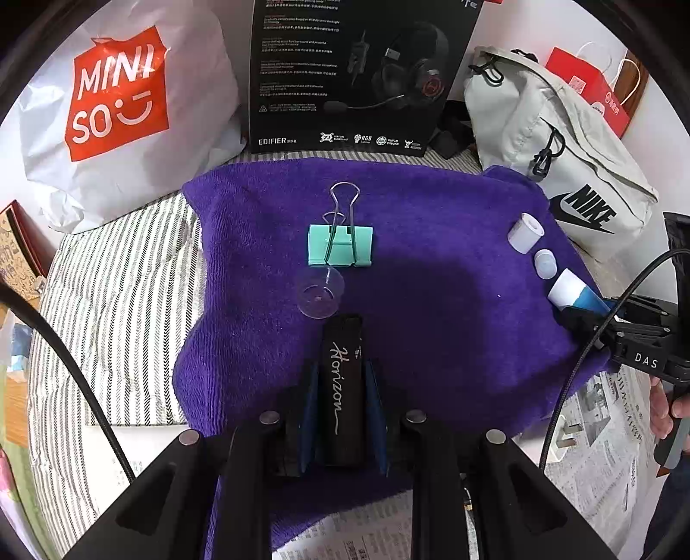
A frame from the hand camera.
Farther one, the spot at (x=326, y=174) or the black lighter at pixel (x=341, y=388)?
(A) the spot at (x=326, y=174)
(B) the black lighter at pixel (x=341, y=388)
(A)
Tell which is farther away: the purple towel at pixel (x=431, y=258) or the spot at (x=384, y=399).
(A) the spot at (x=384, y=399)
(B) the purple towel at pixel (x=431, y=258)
(B)
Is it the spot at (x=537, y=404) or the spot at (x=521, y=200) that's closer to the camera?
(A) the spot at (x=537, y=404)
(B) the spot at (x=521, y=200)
(A)
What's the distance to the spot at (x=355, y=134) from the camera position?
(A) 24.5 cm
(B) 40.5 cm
(A)
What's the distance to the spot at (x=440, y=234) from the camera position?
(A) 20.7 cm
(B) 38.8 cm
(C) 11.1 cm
(A)
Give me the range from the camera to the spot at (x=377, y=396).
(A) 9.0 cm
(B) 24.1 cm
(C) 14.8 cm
(A)
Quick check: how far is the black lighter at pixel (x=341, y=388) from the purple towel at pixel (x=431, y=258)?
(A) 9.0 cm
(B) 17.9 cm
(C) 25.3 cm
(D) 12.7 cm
(D)
